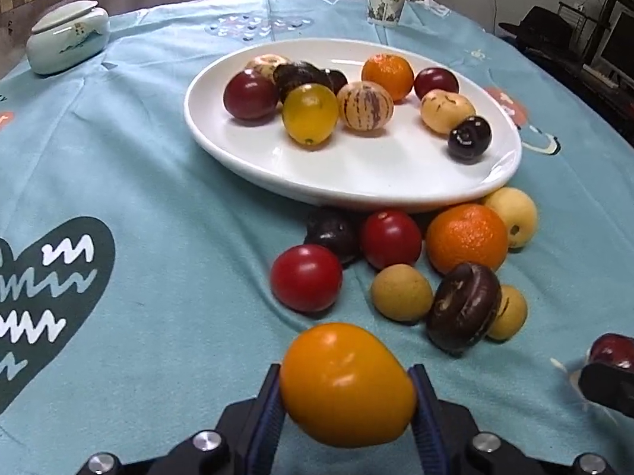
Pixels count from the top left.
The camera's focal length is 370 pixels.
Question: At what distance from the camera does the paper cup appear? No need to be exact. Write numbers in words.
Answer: Eighteen inches.

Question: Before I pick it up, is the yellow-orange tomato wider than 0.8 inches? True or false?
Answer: True.

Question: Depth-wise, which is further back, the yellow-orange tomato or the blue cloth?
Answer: The blue cloth.

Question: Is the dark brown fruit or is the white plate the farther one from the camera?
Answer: The white plate.

